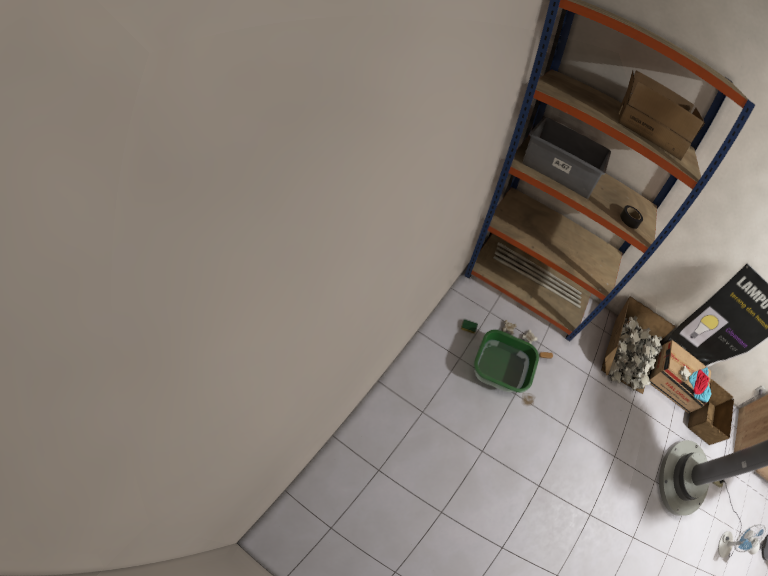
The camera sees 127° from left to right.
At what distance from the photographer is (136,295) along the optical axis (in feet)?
1.16

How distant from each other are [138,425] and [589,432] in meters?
2.19

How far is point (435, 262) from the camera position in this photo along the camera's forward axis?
1.55 m

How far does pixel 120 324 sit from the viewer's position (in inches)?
13.71

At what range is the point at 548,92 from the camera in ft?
3.89

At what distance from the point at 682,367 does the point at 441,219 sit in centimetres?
206.5

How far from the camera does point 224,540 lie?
1.16m

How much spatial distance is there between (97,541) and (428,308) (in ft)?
6.14

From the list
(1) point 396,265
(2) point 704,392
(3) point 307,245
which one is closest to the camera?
(3) point 307,245

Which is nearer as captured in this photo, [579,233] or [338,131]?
[338,131]

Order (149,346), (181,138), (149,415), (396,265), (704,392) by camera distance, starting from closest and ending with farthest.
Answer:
(181,138), (149,346), (149,415), (396,265), (704,392)

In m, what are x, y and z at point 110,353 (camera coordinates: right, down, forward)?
(-0.357, 0.085, 0.349)

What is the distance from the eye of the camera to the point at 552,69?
1.40m

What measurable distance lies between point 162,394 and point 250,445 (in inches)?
19.68

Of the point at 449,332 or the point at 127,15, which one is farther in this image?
the point at 449,332

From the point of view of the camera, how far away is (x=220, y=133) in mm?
345

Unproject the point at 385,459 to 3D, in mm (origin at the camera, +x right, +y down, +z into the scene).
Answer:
(8, 893, 1659)

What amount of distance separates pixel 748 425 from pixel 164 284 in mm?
3536

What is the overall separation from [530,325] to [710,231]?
4.346 ft

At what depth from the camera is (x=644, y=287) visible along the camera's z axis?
1.89m

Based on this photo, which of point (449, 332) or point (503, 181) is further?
point (449, 332)

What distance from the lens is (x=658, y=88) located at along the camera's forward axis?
3.388 feet

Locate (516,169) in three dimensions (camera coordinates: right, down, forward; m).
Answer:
(0.641, -0.574, 1.531)
